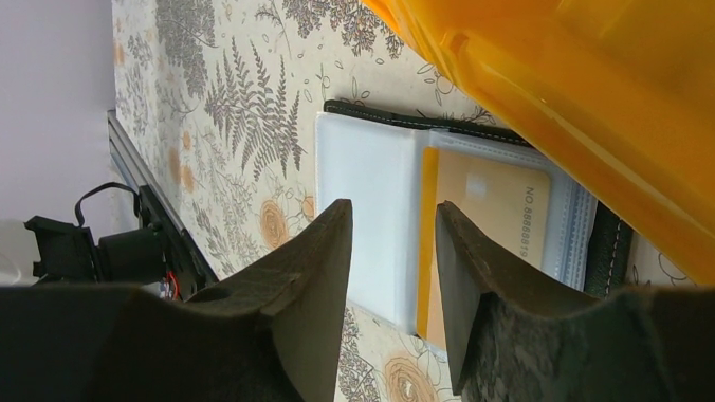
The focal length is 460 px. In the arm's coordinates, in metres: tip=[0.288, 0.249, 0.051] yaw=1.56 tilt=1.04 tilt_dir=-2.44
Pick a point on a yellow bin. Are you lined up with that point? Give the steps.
Yellow bin: at (626, 15)
Going straight down, the gripper lands at: (462, 191)
Offset right in the picture ≈ 0.051 m
Offset up in the picture ≈ 0.061 m
Picture right, in the arm's axes = (cos(yaw), sin(yaw)) = (cos(1.56), sin(1.56)) = (0.011, 1.000)
Picture up, in the arm's axes = (-sin(yaw), cos(yaw)) = (-1.000, 0.011)
Move = offset right · picture right + offset up · picture up = 0.051 · (0.011, 1.000) + 0.061 · (-1.000, 0.011) = (-0.060, 0.052) m
Target = tip + move = (0.288, 0.249) + (-0.060, 0.052) = (0.228, 0.301) m
Length of the move = √((-0.060)² + 0.052²) = 0.079 m
Lined up (within 0.02 m)? 0.079 ≥ 0.02, so no
